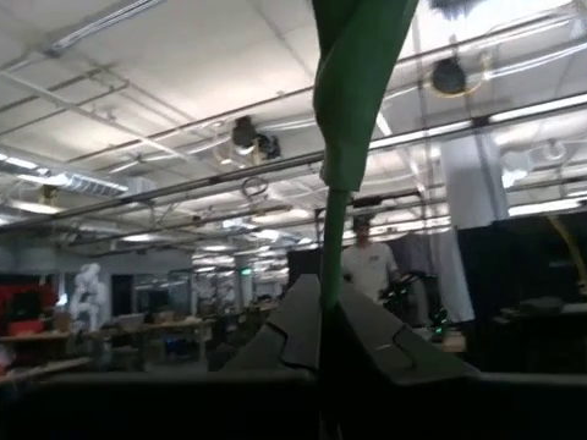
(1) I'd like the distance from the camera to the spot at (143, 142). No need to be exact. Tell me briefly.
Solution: From where the picture was taken, the spot at (143, 142) is about 471 centimetres away.
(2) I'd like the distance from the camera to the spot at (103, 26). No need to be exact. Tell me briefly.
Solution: From where the picture was taken, the spot at (103, 26) is about 301 centimetres away.
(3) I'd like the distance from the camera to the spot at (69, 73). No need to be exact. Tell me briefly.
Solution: From where the picture was taken, the spot at (69, 73) is about 345 centimetres away.
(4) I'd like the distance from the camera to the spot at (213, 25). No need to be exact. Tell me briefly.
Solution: From where the picture was taken, the spot at (213, 25) is about 324 centimetres away.
